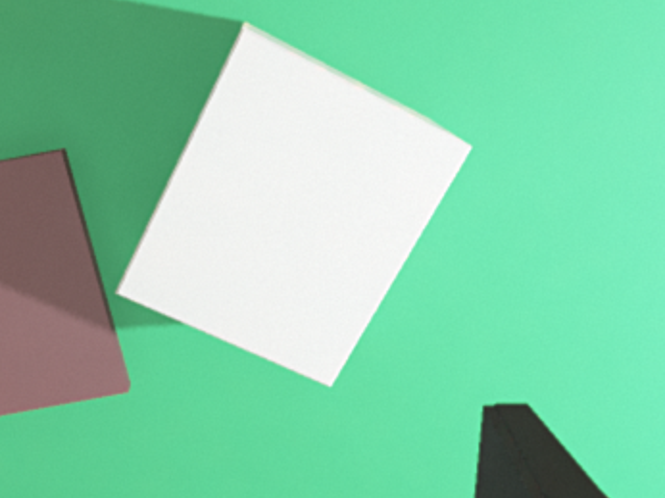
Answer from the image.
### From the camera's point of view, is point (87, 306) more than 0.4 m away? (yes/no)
No

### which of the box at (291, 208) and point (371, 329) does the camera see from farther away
Point (371, 329)

